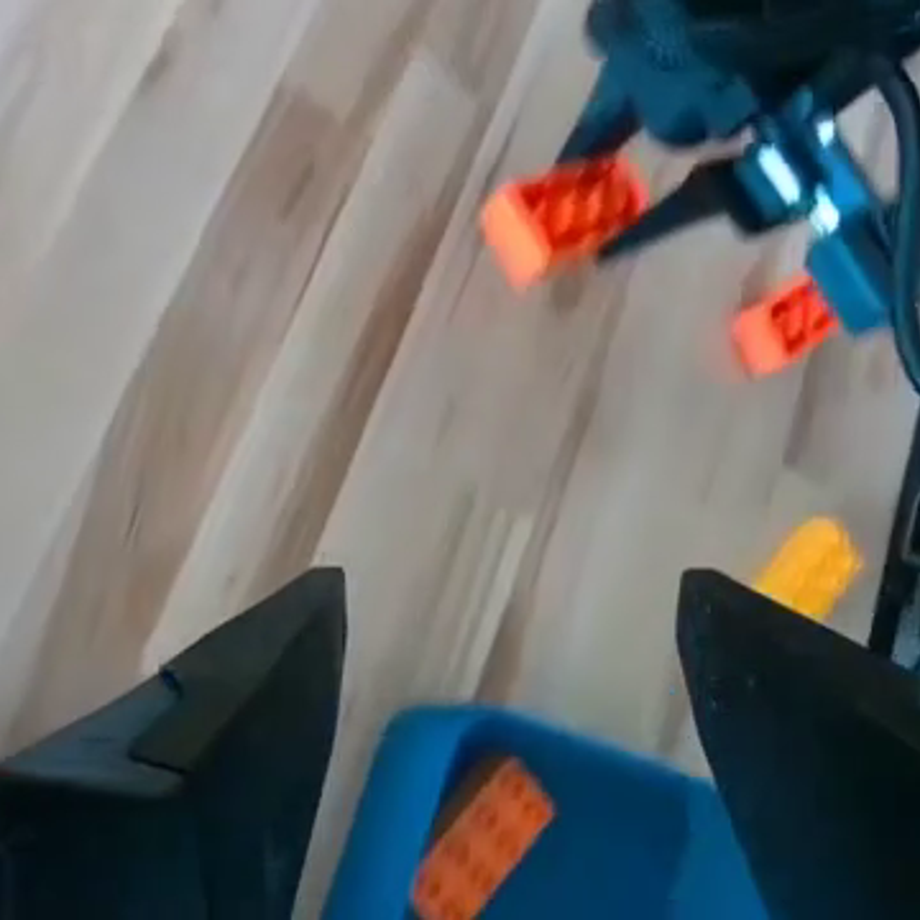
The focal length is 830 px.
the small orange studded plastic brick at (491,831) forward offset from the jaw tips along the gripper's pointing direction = 15.6 centimeters
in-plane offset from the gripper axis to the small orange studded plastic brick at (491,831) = right 0.5 centimeters and down 18.6 centimeters
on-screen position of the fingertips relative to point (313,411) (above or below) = below
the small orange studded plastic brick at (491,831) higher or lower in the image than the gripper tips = lower
